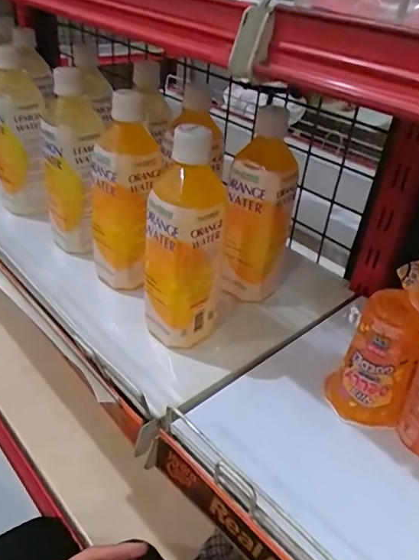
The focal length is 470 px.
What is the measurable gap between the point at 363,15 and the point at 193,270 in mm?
233

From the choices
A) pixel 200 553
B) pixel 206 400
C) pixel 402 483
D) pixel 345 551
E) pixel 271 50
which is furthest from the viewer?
pixel 200 553

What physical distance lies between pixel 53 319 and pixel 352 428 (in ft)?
0.979

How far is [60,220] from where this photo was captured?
0.564m

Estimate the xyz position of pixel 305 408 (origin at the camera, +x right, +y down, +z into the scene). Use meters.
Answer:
(0.087, 0.116, 0.418)

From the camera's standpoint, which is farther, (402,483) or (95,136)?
(95,136)

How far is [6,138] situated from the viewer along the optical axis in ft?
1.929

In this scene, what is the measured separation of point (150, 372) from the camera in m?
0.426

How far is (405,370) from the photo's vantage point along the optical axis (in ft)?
1.216

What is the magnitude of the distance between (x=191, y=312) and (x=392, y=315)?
0.174m

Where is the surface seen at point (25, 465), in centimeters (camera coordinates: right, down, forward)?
(-28.3, 28.6, 71.7)

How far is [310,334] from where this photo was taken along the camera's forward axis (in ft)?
1.617

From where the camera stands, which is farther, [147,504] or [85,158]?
[147,504]

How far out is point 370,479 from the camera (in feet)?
1.196

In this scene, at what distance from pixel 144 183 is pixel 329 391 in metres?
0.266

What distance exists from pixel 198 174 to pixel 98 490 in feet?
1.762

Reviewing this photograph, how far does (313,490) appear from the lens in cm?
36.4

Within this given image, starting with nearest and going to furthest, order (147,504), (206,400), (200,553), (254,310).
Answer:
(206,400) < (254,310) < (200,553) < (147,504)

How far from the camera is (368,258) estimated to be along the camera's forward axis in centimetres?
54.1

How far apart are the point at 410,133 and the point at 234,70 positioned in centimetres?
26.2

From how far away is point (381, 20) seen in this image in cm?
21.2

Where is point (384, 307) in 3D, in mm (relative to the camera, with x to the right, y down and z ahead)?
(136, 22, 360)
